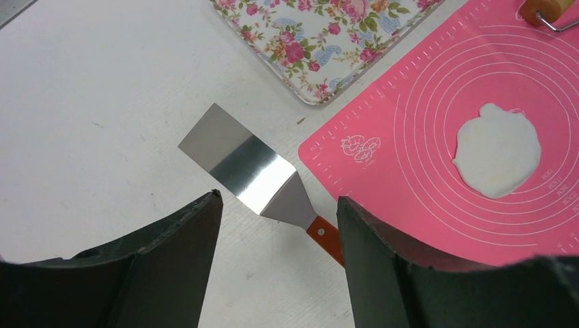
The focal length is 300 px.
What is the distance that the fingertips are from the spatula near (252, 171)? Report lengths in cm. Round it. Estimated at 21 centimetres.
If the end effector travels 8 centimetres straight along where it's pointed, does it stop short of the orange handle near (322, 231)? Answer yes or no. No
Along the approach direction, how far is the dough near (497, 158) past the fingertips? Report lengths in cm. Round it. 14 centimetres from the fingertips.
Would you say the dough near (497, 158) is left or right of the gripper? Should be right.
L/R offset to the orange handle near (322, 231) from the tips? Report lengths in cm. Round it. 4 centimetres to the right, more or less.
